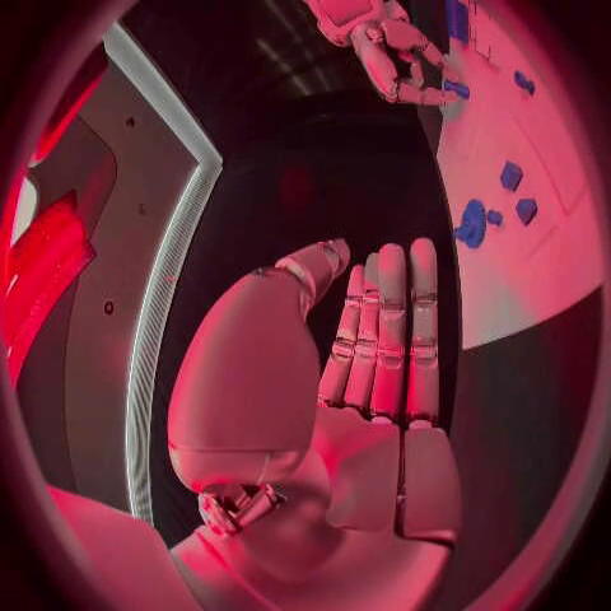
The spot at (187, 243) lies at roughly 134 cm from the camera.
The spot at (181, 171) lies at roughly 125 cm from the camera.
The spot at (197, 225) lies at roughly 137 cm from the camera.
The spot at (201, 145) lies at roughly 138 cm from the camera.
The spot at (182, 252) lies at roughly 130 cm from the camera.
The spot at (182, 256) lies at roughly 130 cm from the camera.
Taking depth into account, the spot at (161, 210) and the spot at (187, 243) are 37 cm apart.
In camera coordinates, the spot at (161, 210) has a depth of 114 cm.
